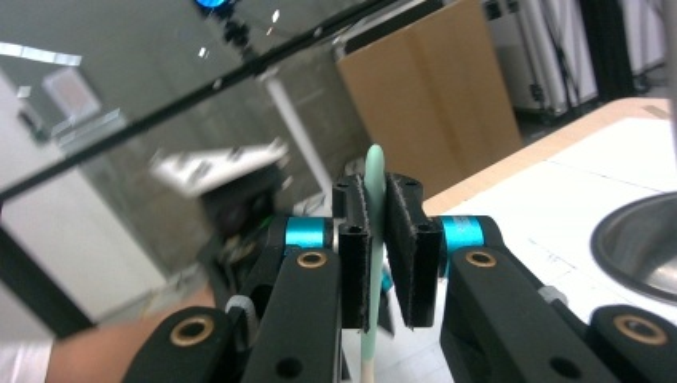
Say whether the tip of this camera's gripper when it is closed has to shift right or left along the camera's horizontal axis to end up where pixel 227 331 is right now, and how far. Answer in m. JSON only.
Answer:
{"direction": "left", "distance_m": 0.027}

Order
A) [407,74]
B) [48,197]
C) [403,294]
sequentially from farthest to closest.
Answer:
[48,197]
[407,74]
[403,294]

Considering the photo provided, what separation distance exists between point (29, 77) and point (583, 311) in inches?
121.39

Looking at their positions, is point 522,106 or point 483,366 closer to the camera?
point 483,366

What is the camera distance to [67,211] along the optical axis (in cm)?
255.2

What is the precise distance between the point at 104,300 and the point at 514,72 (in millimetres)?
3426

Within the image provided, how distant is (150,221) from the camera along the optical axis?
2.639m

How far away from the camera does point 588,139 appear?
0.491 meters

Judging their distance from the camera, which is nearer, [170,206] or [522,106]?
[522,106]

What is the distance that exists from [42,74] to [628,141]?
9.913 feet

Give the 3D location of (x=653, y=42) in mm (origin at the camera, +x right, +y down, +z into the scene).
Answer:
(1595, -753, 1747)

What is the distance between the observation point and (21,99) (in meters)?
2.278

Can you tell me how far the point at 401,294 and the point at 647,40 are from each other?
7.849 feet

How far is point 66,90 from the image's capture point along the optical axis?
7.548ft

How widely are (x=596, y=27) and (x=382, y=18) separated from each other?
0.949 meters

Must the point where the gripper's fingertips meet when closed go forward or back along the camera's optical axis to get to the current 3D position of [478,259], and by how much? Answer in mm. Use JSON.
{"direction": "back", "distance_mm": 40}

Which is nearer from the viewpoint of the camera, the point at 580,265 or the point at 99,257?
the point at 580,265

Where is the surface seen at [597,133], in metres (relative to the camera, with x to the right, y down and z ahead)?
(0.374, -0.083, 0.496)

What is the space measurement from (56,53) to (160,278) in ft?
5.684

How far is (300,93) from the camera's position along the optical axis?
2532mm

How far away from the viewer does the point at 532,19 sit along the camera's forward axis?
1799mm

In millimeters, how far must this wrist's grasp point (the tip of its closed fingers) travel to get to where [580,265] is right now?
293

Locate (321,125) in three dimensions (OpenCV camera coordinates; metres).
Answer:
(-0.124, -0.495, 2.618)

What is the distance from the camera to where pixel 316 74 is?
8.232 feet

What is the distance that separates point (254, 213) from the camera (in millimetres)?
229

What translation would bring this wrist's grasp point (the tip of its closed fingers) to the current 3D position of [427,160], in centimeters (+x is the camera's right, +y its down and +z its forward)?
(46.1, -16.9, 172.6)

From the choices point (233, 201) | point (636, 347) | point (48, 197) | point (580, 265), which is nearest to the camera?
point (636, 347)
